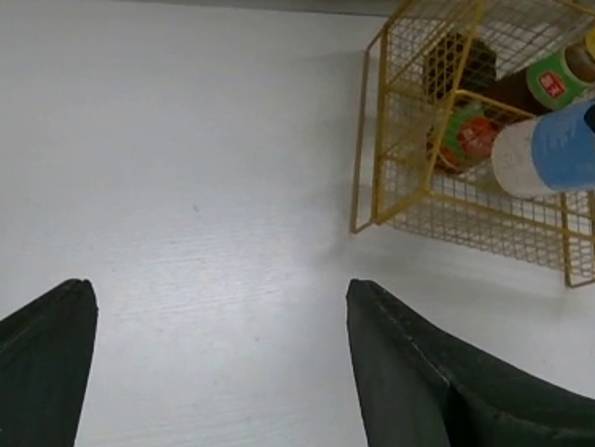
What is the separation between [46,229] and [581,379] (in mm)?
525

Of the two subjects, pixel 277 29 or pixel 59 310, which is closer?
pixel 59 310

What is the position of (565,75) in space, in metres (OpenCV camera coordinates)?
(0.198, -0.110, 0.478)

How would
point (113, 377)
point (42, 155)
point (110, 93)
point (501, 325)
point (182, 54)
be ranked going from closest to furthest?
point (113, 377), point (42, 155), point (110, 93), point (182, 54), point (501, 325)

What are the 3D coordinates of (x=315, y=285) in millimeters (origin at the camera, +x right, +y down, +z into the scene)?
(15, 55, 555)

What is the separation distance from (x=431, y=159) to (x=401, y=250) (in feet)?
0.449

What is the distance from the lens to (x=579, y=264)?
68.2 cm

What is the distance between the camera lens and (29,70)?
0.515 m

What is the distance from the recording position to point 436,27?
68.1 centimetres

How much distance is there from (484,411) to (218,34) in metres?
0.578

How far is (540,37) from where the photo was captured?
76.2 cm

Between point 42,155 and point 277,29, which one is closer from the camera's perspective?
point 42,155

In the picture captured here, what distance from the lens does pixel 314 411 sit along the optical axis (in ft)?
1.696

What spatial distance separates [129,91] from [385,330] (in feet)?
1.589

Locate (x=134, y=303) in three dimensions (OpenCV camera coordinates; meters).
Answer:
(-0.130, 0.063, 0.488)

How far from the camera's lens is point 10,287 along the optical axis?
45.4cm

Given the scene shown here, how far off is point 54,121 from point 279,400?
29.8 centimetres

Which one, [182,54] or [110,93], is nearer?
[110,93]

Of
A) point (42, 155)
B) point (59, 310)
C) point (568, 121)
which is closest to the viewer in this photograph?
point (59, 310)

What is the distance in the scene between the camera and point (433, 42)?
2.037 feet

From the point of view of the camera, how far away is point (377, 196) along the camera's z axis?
0.578m

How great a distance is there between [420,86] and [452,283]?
0.660 feet

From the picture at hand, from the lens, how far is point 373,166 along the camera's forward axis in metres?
0.621
